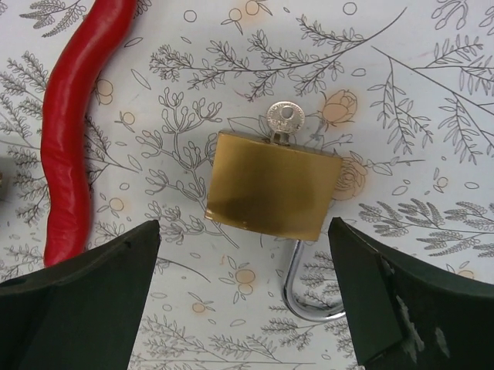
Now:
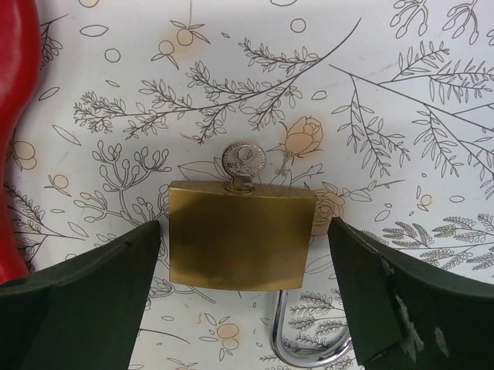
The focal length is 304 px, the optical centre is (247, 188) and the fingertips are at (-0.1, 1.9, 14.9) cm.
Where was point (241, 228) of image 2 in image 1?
[274, 177]
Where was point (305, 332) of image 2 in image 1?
[313, 290]
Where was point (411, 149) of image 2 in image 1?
[435, 133]
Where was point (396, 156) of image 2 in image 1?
[420, 137]
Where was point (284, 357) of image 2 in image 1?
[293, 308]
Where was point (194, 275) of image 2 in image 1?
[227, 214]
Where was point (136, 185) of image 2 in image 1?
[189, 130]
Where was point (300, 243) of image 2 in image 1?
[322, 203]
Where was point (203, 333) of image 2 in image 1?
[223, 274]
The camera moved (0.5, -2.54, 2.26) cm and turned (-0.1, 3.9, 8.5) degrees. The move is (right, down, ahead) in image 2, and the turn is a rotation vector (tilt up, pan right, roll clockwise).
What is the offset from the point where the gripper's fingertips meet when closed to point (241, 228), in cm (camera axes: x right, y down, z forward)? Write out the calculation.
In image 1: (274, 177)
Lens distortion: small
Corrected for the turn = (274, 177) rotated by (0.1, -3.9, -8.5) degrees = (251, 174)
Shift in y = 174 - 228 = -54 px
Pixels from centre = 174 - 188 = -14 px
Depth = (focal length · move down - pixels from centre · move ahead) / shift = (304 · (-2.54) - (-14) · 2.26) / (-54) = (-772.16 - (-31.64)) / (-54) = -740.52 / (-54) = 13.7 cm
Right of the camera = (x - centre x) · depth / focal length = (241 - 247) · 13.7 / 304 = -0.3 cm
Down from the camera = (y - centre y) · depth / focal length = (228 - 188) · 13.7 / 304 = 1.8 cm
From the fingertips = (right, down, depth) - fingertips = (-0.3, 1.8, 13.7) - (-0.1, 1.9, 14.9) = (-0.2, -0.1, -1.2) cm
Would closing now pinch that exact spot? yes
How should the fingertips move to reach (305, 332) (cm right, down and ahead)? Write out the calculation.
In image 1: (313, 290)
Lens distortion: small
Corrected for the turn = (313, 290) rotated by (0.1, -3.9, -8.5) degrees = (306, 279)
Shift in y = 279 - 332 = -53 px
Pixels from centre = 279 - 188 = 91 px
Depth = (focal length · move down - pixels from centre · move ahead) / shift = (304 · (-2.54) - 91 · 2.26) / (-53) = (-772.16 - 205.66) / (-53) = -977.82 / (-53) = 18.4 cm
Right of the camera ≈ 3.6 cm
Down from the camera ≈ 8.9 cm
From the fingertips = (right, down, depth) - fingertips = (3.6, 8.9, 18.4) - (-0.1, 1.9, 14.9) = (3.7, 7.0, 3.5) cm
Would closing now pinch that exact spot? no
